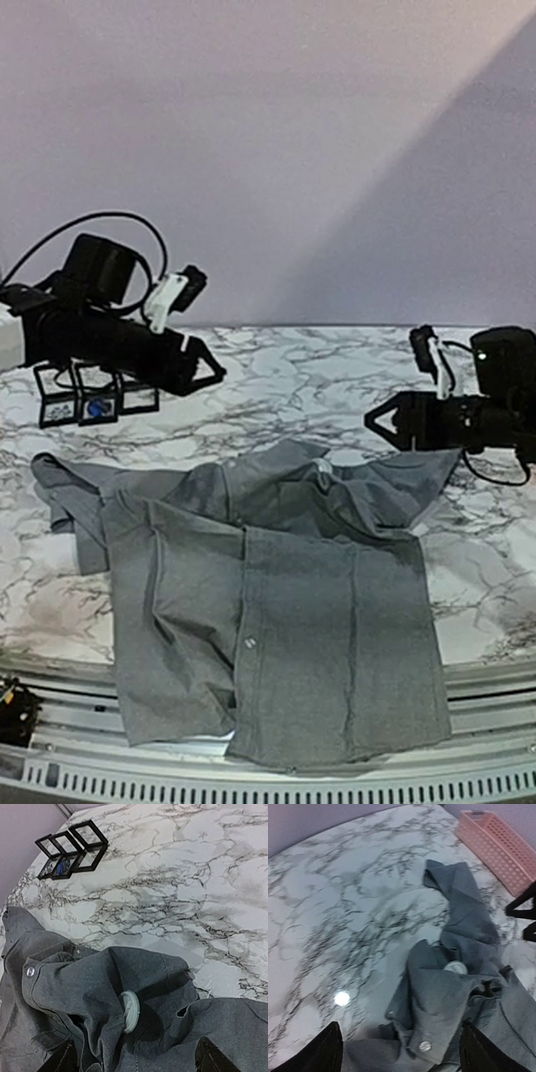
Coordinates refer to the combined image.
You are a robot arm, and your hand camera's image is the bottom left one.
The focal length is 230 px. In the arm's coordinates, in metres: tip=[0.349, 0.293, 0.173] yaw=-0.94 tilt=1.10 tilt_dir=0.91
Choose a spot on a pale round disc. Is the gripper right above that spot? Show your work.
Pale round disc: pixel (130, 1010)
Where the gripper would land: (205, 1055)
Offset right in the image ≈ -0.048 m
Offset up in the image ≈ 0.044 m
Image right, in the arm's axes = (cos(yaw), sin(yaw)) = (cos(-0.94), sin(-0.94)) = (0.590, -0.808)
Image up, in the arm's axes = (-sin(yaw), cos(yaw)) = (0.808, 0.590)
Move = offset right × image right + offset up × image up = -0.048 × (0.590, -0.808) + 0.044 × (0.808, 0.590) = (0.007, 0.065) m
New position = tip + move = (0.349, 0.293) + (0.007, 0.065) = (0.356, 0.358) m
Distance to move = √(0.007² + 0.065²) = 0.065 m
Lined up (within 0.02 m)? 0.065 ≥ 0.02, so no
